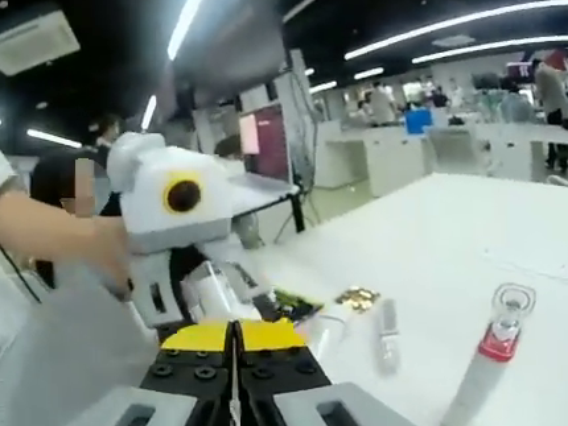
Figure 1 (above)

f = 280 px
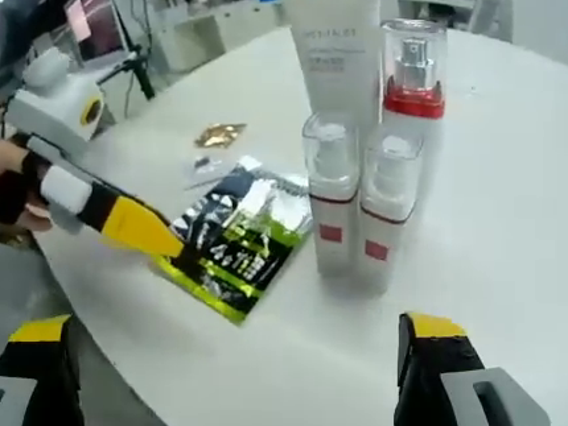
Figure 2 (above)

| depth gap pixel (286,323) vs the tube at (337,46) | 0.2 feet. |
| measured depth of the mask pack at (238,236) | 0.8 feet. |
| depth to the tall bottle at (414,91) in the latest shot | 0.4 feet. |
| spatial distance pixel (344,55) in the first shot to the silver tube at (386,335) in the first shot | 18.6 feet. |
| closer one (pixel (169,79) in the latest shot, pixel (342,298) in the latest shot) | Pixel (342,298) in the latest shot. |
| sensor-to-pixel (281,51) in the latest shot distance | 2.2 feet. |
